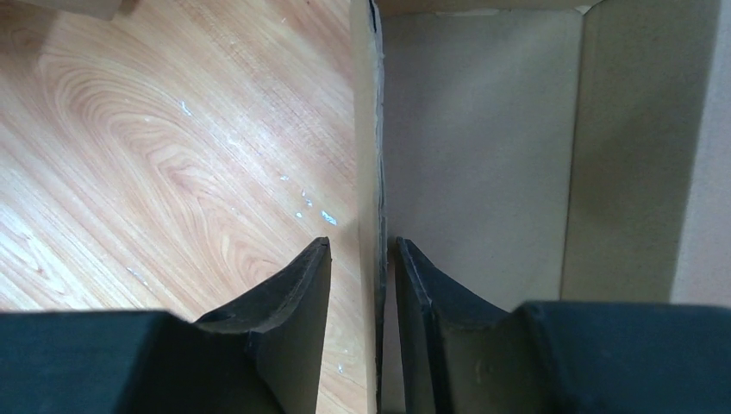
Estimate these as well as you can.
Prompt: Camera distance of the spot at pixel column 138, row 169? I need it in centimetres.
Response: 17.0 centimetres.

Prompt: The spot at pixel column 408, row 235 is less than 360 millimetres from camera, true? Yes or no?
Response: Yes.

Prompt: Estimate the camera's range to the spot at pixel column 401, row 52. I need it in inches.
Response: 5.8 inches.

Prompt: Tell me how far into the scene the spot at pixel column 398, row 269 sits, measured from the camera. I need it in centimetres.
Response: 13.2 centimetres.

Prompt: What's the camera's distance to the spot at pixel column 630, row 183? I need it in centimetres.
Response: 14.2 centimetres.

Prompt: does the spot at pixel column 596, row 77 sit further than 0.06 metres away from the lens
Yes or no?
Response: Yes.

